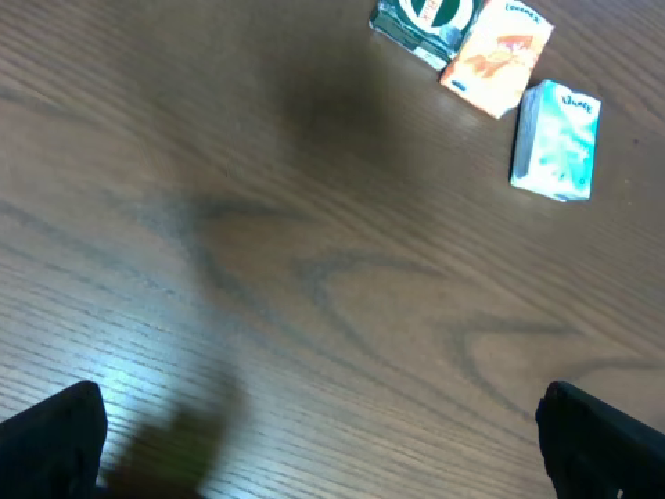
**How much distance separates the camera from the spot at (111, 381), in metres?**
0.248 m

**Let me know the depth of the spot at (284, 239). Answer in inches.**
11.1 in

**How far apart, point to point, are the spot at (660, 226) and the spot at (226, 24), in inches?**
14.5 in

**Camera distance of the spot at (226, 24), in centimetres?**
28.0 cm

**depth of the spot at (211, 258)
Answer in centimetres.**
26.8 cm

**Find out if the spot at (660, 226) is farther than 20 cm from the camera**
Yep

